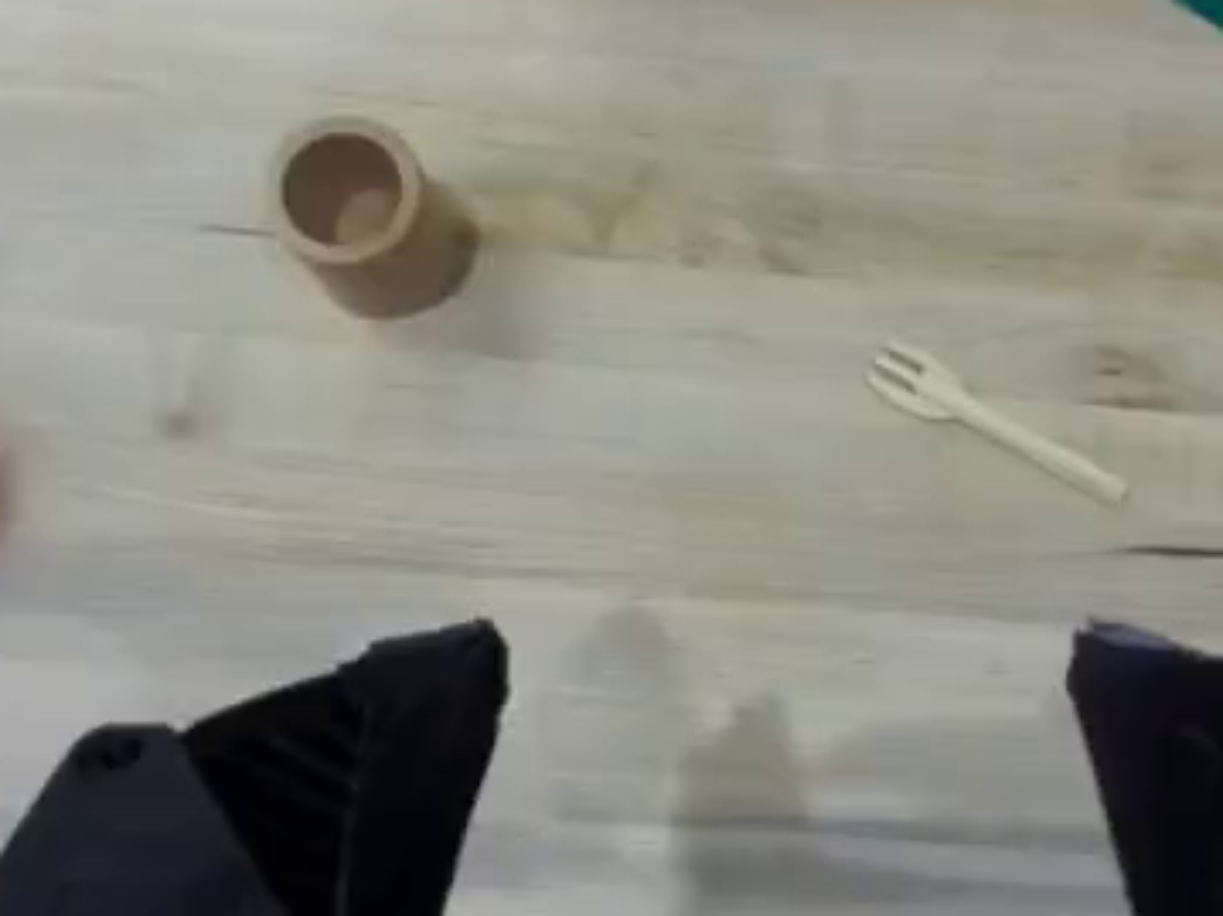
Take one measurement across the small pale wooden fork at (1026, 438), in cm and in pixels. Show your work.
True size: about 11.3 cm
Opposite edges: (872, 361), (1125, 488)
Size in the image = sqrt((1125 - 872)^2 + (488 - 361)^2) = 283 px
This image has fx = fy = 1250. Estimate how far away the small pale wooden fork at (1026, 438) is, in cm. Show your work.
Depth = focal length * true size / size in the image = 1250 * 11.3 / 283 = 49.9 cm
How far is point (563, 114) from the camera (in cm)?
52.1
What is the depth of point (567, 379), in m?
0.502
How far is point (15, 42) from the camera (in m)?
0.519
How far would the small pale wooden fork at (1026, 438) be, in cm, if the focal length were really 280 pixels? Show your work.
Depth = focal length * true size / size in the image = 280 * 11.3 / 283 = 11.2 cm
